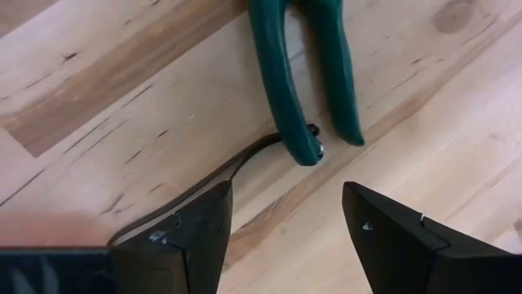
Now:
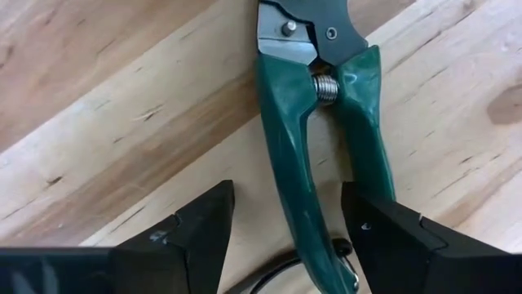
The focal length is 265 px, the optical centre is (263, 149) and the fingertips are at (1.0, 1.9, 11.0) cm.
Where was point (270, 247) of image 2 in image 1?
[258, 127]
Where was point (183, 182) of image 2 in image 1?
[185, 64]
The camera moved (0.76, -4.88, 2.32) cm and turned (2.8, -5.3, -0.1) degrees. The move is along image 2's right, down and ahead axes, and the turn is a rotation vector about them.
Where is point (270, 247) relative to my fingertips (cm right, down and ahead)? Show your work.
Same point in image 1: (258, 127)
Lens distortion: small
With the camera's turn undone = (258, 127) rotated by (-2.8, 5.3, 0.1) degrees = (283, 140)
Disparity in y = 140 - 247 = -107 px
Pixels from centre = 140 - 149 = -9 px
Depth = (focal length * move down - pixels from centre * move ahead) / disparity = (265 * (-4.88) - (-9) * 2.32) / (-107) = (-1293.2 - (-20.88)) / (-107) = -1272.32 / (-107) = 11.9 cm
Right of the camera = (x - centre x) * depth / focal length = (270 - 263) * 11.9 / 265 = 0.3 cm
Down from the camera = (y - centre y) * depth / focal length = (247 - 149) * 11.9 / 265 = 4.4 cm
From the fingertips = (right, down, depth) - fingertips = (0.3, 4.4, 11.9) - (1.0, 1.9, 11.0) = (-0.7, 2.5, 0.9) cm
Between the fingers? no
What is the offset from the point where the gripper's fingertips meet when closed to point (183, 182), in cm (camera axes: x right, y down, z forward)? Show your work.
Same point in image 1: (185, 64)
Lens distortion: small
With the camera's turn undone = (185, 64) rotated by (-2.8, 5.3, 0.1) degrees = (212, 80)
Disparity in y = 80 - 182 = -102 px
Pixels from centre = 80 - 149 = -69 px
Depth = (focal length * move down - pixels from centre * move ahead) / disparity = (265 * (-4.88) - (-69) * 2.32) / (-102) = (-1293.2 - (-160.08)) / (-102) = -1133.12 / (-102) = 11.1 cm
Right of the camera = (x - centre x) * depth / focal length = (183 - 263) * 11.1 / 265 = -3.4 cm
Down from the camera = (y - centre y) * depth / focal length = (182 - 149) * 11.1 / 265 = 1.4 cm
From the fingertips = (right, down, depth) - fingertips = (-3.4, 1.4, 11.1) - (1.0, 1.9, 11.0) = (-4.4, -0.5, 0.1) cm
Between the fingers? maybe
